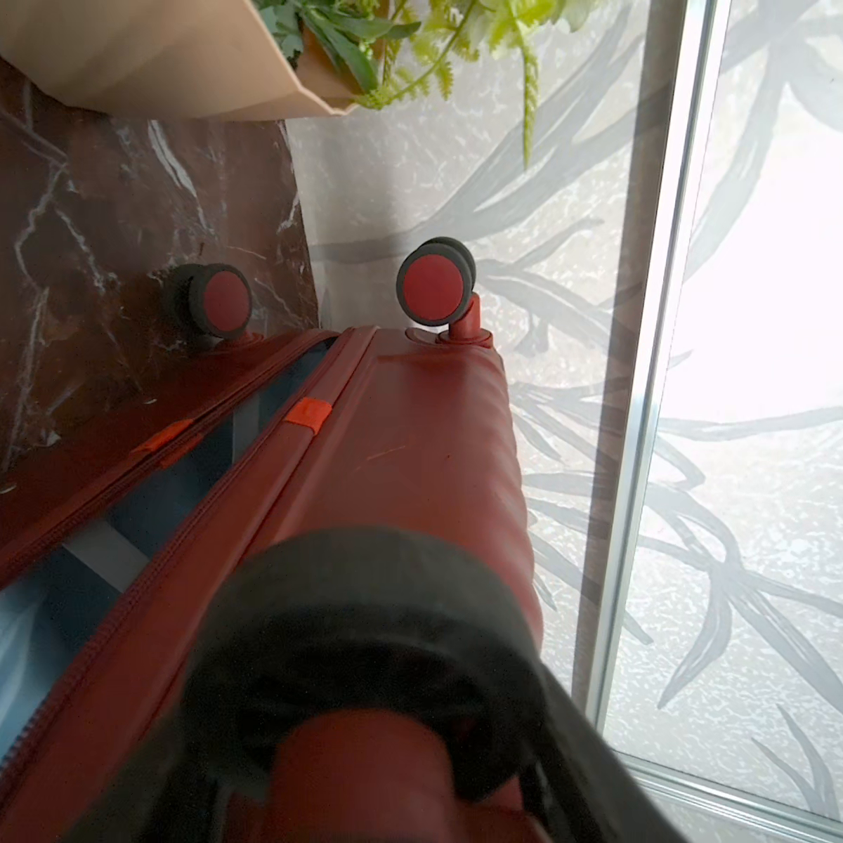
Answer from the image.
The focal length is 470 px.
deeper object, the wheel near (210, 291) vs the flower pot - The wheel.
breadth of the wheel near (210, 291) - 66 mm.
